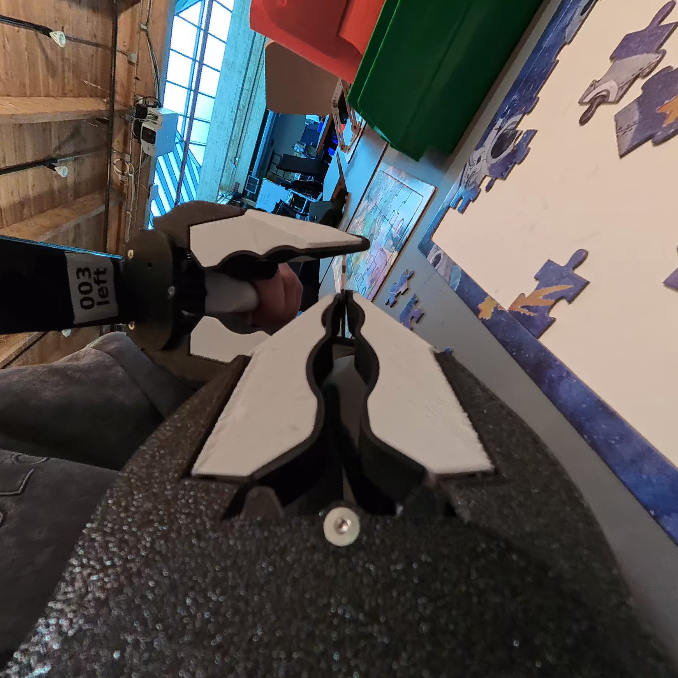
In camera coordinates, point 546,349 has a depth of 14.0cm.
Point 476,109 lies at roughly 27.4cm from the camera.
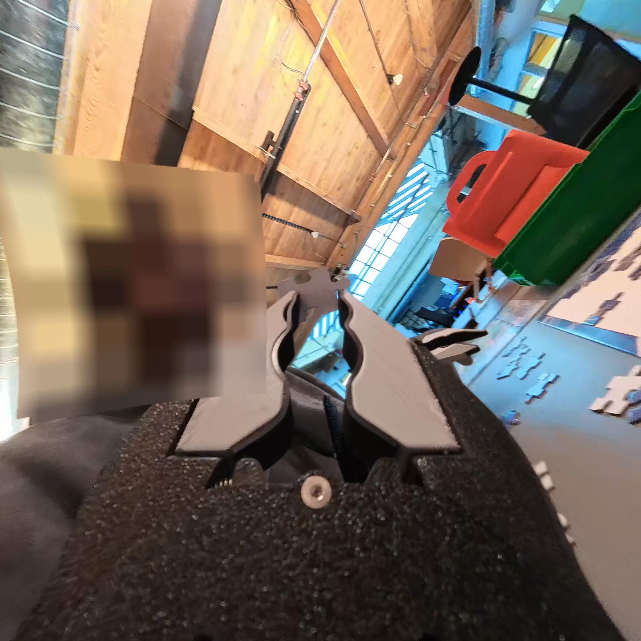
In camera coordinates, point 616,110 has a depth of 79.1cm.
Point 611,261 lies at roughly 34.9cm from the camera.
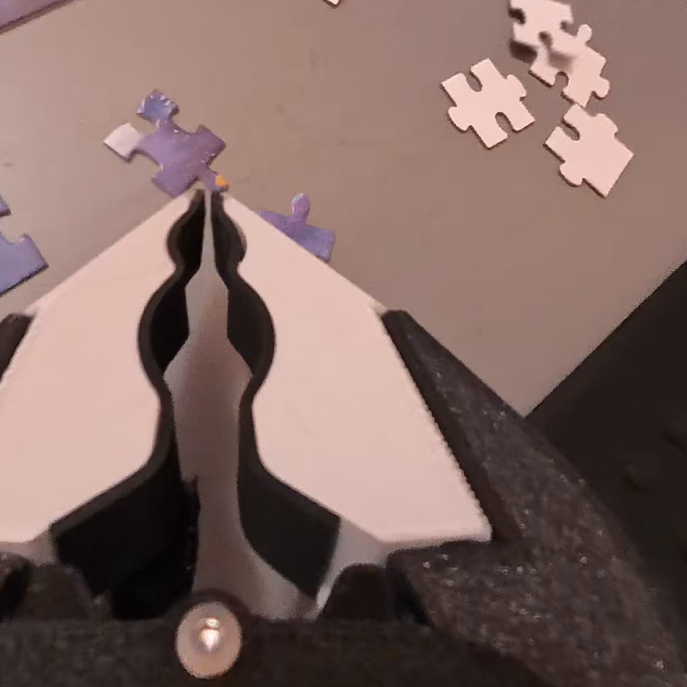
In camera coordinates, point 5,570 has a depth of 5.8cm.
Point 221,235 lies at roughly 12.0cm from the camera.
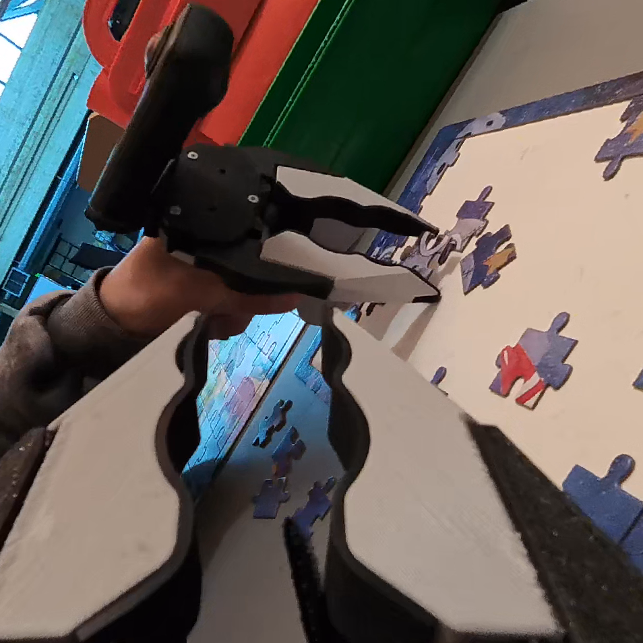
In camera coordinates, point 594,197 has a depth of 25.8cm.
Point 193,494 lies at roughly 48.0cm from the camera.
